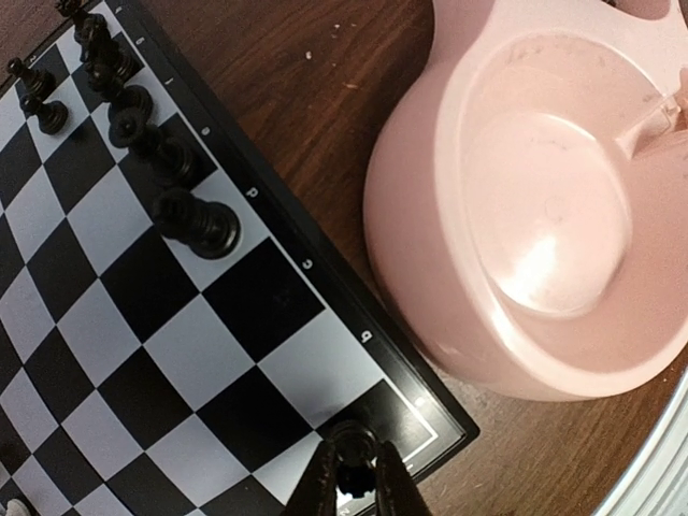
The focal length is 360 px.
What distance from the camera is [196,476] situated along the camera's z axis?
11.6 centimetres

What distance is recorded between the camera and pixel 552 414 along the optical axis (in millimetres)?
145

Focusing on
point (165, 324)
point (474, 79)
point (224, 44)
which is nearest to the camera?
point (474, 79)

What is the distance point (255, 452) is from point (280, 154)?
0.116 m

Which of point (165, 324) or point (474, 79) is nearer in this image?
point (474, 79)

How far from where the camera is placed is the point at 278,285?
0.397 feet

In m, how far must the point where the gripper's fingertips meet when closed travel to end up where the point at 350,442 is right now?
0.009

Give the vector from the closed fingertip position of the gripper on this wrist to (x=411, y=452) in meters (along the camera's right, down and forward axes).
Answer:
(0.020, 0.016, 0.030)

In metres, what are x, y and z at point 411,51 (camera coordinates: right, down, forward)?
(0.026, -0.100, 0.145)

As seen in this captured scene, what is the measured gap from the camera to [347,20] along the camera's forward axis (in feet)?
0.471

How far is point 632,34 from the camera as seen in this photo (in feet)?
0.329

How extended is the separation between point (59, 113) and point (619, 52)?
0.235 meters

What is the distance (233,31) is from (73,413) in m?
0.185

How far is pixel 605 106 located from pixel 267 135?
0.491 ft

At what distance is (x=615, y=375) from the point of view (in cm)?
9.5

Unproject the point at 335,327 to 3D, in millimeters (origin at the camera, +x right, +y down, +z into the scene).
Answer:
(-6, 20, 122)

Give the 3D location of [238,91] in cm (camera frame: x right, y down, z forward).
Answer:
(-5.0, -7.6, 13.9)

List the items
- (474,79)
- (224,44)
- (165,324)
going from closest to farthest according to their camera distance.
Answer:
(474,79) < (165,324) < (224,44)

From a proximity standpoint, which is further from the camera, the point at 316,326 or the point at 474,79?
the point at 316,326

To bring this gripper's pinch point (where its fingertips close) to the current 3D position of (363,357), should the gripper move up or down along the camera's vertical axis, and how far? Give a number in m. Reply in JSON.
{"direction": "up", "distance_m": 0.022}

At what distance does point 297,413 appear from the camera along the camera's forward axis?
12.0cm

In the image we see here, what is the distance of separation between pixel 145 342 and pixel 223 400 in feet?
0.118

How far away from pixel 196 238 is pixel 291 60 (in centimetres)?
9.6

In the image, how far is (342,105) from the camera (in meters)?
0.142

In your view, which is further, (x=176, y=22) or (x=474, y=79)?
(x=176, y=22)

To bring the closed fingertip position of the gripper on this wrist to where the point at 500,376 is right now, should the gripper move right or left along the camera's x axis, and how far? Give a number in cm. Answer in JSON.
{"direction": "right", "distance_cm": 4.5}

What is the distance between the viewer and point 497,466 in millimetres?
142
